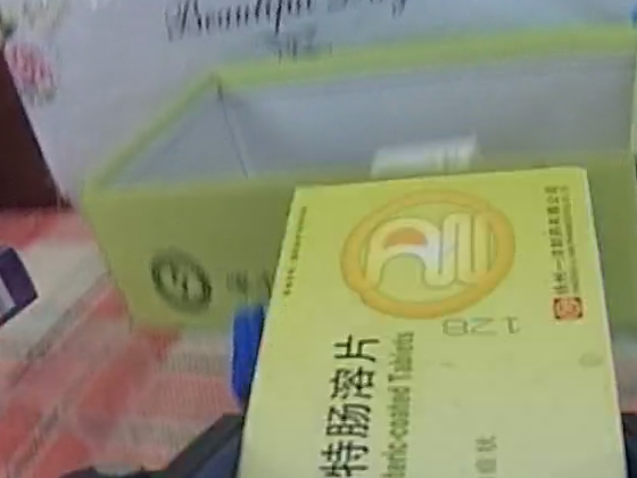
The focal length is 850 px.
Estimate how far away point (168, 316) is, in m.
0.445
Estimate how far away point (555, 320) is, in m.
0.138
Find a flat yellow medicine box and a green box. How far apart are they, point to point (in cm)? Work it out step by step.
Flat yellow medicine box: at (430, 387), depth ≈ 13.3 cm
Green box: at (215, 235), depth ≈ 40.2 cm
Difference in the image plane ≈ 10.4 cm
Depth difference = 40.2 - 13.3 = 26.9 cm
Distance = √(difference in the image plane² + depth difference²) = √(10.4² + 26.9²) = 28.8 cm
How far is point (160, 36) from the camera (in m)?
0.547
